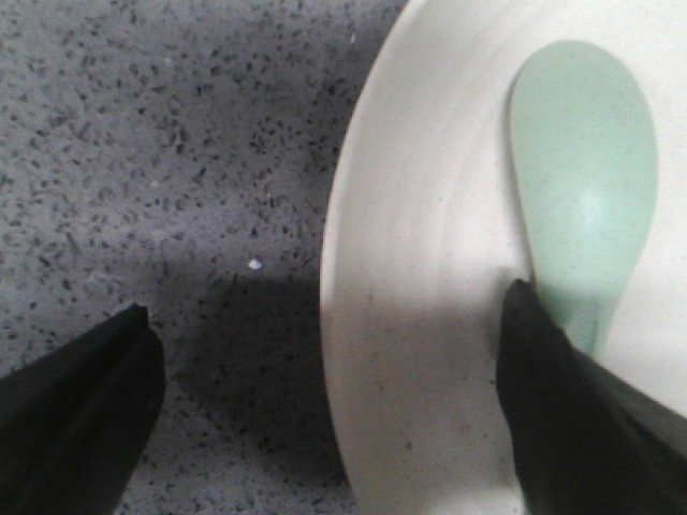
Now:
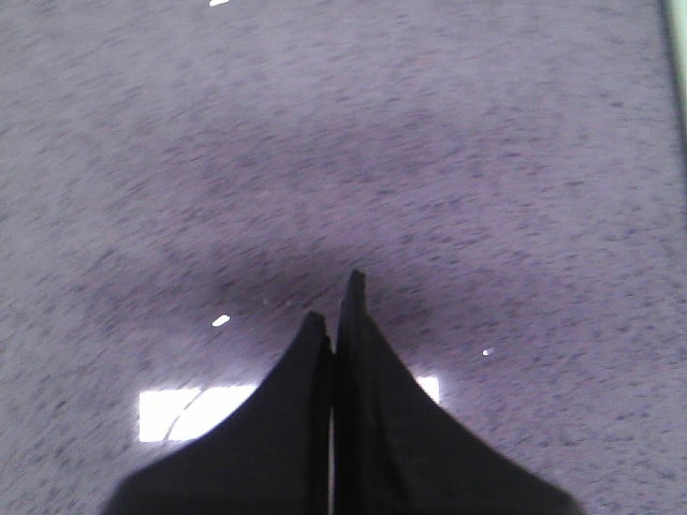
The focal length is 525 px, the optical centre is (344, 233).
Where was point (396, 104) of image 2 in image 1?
out of view
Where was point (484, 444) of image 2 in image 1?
on the gripper
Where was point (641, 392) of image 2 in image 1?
out of view
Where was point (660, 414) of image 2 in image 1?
out of view
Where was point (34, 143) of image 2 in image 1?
out of view
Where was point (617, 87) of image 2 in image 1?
out of view
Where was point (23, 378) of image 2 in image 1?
out of view
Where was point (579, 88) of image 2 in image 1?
out of view
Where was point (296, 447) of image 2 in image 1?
on the gripper
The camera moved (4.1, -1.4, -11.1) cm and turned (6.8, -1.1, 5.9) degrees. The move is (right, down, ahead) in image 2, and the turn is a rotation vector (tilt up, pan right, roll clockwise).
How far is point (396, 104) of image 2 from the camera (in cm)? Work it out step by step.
Same point in image 1: out of view, so can't triangulate
Estimated depth ≈ 26.3 cm
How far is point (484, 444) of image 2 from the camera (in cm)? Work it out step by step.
Same point in image 1: it moves with the camera, so can't triangulate
Estimated depth ≈ 7.2 cm
